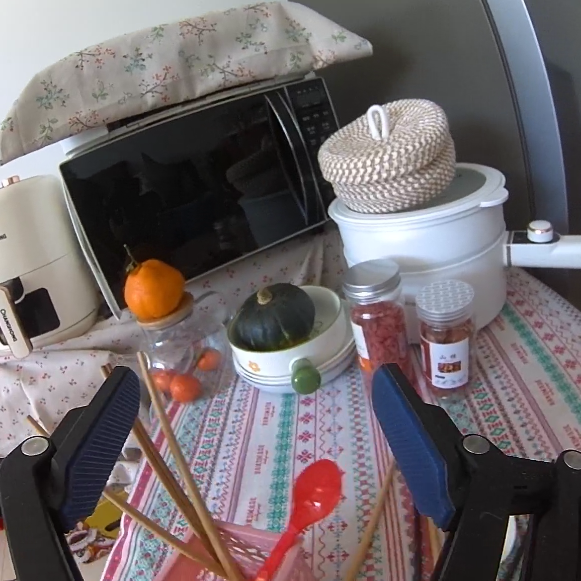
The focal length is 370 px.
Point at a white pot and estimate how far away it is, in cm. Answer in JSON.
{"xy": [456, 237], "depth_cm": 34.7}
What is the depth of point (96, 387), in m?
0.530
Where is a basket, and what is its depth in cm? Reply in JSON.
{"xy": [249, 546], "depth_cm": 17.8}
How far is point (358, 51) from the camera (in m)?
0.511
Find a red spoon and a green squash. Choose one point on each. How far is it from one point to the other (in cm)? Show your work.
Red spoon: at (316, 489), depth ≈ 15.9 cm
Green squash: at (277, 318), depth ≈ 42.8 cm
Offset across the image ≈ 5.0 cm
Depth offset = 42.8 − 15.9 = 26.9 cm
Distance = √(offset across the image² + depth offset²) = √(5.0² + 26.9²) = 27.4 cm
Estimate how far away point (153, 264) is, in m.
0.450
